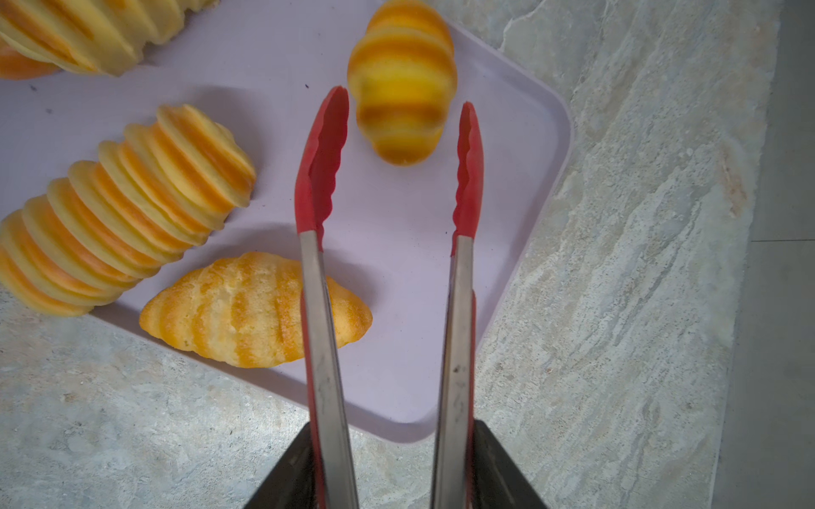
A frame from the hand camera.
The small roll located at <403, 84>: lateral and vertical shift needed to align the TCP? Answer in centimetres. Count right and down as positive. (0.9, -10.5)
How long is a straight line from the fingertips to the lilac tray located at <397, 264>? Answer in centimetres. 13.3
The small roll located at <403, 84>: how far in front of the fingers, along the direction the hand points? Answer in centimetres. 12.9
